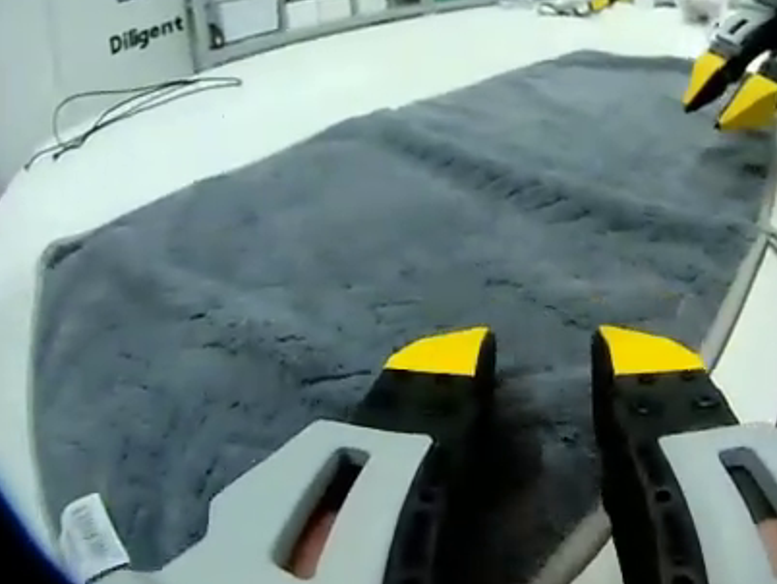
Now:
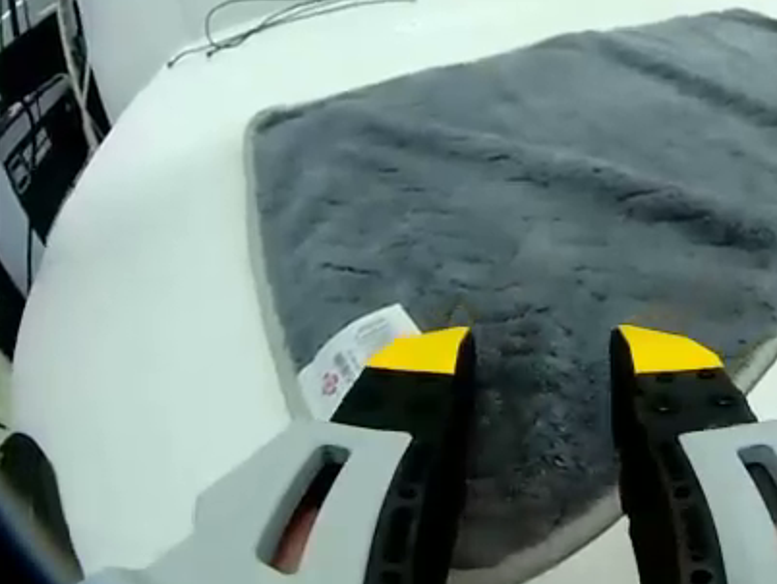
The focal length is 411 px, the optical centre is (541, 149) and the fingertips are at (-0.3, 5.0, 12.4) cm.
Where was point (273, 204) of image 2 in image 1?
[39, 359]
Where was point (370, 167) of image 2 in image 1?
[105, 320]
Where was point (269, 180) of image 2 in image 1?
[41, 330]
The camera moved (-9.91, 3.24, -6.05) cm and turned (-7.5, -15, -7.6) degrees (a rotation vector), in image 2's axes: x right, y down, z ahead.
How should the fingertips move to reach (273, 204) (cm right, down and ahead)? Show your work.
Same point in image 1: (39, 359)
Lens distortion: too large to triangulate
Estimated depth ≈ 19.6 cm
Right of the camera ≈ -15.2 cm
Down from the camera ≈ 3.1 cm
Offset = (right, down, depth) − fingertips = (-15.2, 3.1, 19.6) − (-0.3, 5.0, 12.4) = (-14.9, -1.9, 7.2) cm
Between the fingers? no
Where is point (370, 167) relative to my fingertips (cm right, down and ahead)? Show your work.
Same point in image 1: (105, 320)
Lens distortion: too large to triangulate
Estimated depth ≈ 22.6 cm
Right of the camera ≈ -10.1 cm
Down from the camera ≈ 1.0 cm
Offset = (right, down, depth) − fingertips = (-10.1, 1.0, 22.6) − (-0.3, 5.0, 12.4) = (-9.8, -4.0, 10.2) cm
Between the fingers? no
